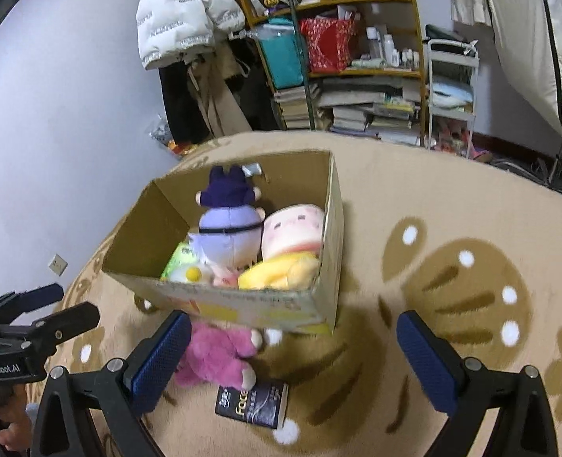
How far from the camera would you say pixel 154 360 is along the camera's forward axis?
7.0 cm

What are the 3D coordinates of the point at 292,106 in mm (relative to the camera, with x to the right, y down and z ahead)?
(49, -562, 1030)

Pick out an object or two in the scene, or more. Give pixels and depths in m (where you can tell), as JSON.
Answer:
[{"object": "beige patterned rug", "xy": [453, 236], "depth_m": 0.243}, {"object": "pink square plush", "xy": [295, 228], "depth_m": 0.242}, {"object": "open cardboard box", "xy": [330, 232]}, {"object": "yellow plush", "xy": [282, 274], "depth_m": 0.179}, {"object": "white cart", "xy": [449, 89], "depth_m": 0.661}, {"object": "pink bear plush", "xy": [215, 355], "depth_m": 0.190}]

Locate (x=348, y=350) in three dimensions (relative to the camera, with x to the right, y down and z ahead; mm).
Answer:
(64, 116, 206)

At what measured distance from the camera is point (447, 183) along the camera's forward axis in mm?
303

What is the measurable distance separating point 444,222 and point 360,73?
2.750 feet

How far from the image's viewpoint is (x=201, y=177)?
0.923ft

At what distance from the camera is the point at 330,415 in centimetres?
17.0

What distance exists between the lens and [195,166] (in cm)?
56.2

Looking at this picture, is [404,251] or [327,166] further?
[404,251]

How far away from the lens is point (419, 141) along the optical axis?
89.7 cm

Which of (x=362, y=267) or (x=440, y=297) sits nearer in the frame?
(x=440, y=297)

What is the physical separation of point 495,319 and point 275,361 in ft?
0.769

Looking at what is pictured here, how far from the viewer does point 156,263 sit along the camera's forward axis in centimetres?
30.9

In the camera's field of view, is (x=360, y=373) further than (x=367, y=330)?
No

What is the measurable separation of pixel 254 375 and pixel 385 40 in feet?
3.740

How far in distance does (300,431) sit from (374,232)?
0.237 metres

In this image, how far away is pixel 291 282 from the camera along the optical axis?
16.6 centimetres
